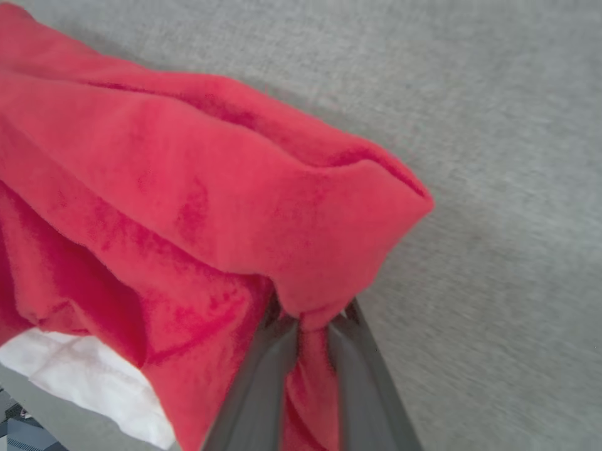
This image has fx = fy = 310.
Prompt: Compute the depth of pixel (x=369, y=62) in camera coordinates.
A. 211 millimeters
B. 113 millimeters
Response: B

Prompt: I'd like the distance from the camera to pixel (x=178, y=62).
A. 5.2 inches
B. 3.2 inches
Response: A

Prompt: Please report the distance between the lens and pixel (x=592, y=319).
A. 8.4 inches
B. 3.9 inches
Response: B

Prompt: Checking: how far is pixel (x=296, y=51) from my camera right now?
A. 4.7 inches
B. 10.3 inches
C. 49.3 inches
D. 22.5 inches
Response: A

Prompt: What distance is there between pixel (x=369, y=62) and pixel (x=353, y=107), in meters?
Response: 0.017 meters

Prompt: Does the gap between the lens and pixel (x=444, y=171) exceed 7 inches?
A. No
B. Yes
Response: A

